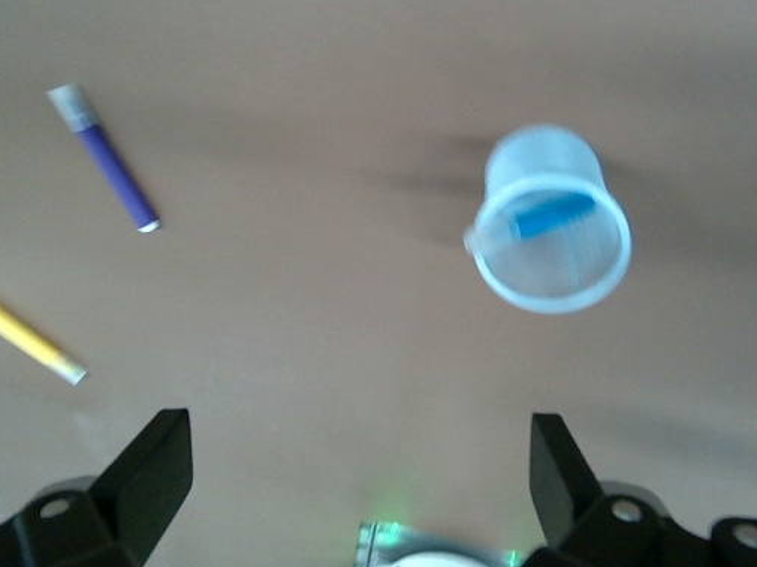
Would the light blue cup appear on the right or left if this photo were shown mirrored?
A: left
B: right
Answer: A
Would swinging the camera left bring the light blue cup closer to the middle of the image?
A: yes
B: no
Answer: B
